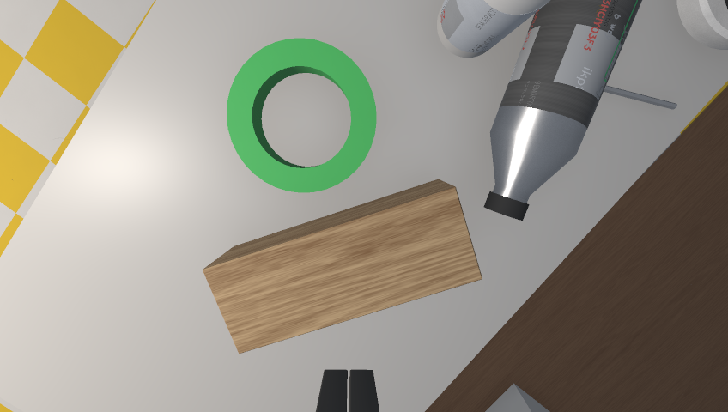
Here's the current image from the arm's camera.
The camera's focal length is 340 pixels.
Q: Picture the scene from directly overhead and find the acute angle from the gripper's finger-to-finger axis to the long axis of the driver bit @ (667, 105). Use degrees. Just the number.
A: 12
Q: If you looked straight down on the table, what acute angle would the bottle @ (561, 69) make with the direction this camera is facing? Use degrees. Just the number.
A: 15
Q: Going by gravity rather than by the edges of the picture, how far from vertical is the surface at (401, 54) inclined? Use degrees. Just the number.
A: 90
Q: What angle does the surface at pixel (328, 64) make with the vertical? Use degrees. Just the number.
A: 90
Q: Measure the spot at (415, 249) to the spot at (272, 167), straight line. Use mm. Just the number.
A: 127
